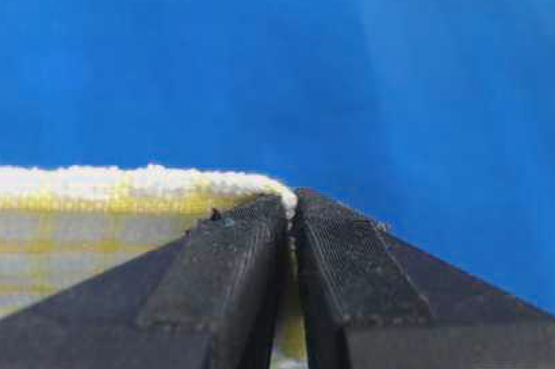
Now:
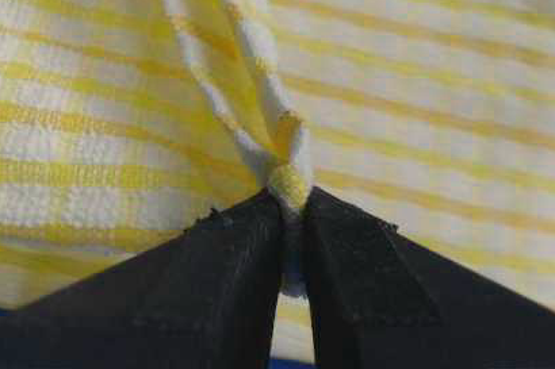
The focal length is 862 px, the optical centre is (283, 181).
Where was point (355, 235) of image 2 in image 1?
on the gripper
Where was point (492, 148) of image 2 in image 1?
out of view
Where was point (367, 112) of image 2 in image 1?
out of view
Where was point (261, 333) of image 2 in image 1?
on the gripper
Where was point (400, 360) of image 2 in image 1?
on the gripper
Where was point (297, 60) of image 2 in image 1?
out of view
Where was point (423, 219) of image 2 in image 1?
out of view
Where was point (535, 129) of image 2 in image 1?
out of view
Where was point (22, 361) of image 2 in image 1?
on the gripper
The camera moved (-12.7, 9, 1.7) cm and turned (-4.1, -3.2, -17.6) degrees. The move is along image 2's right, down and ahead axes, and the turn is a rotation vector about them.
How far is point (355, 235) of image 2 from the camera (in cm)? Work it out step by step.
Match in image 1: it moves with the camera, so can't triangulate
Estimated depth ~ 12.8 cm
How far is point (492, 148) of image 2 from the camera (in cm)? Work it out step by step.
Match in image 1: out of view, so can't triangulate
Estimated depth ~ 24.8 cm
